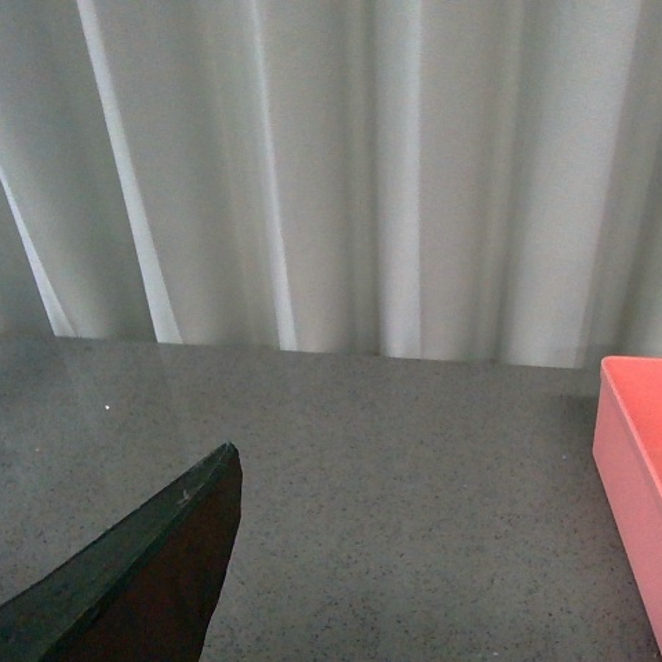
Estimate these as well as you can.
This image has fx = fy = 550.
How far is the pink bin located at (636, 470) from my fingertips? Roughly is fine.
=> 14 inches
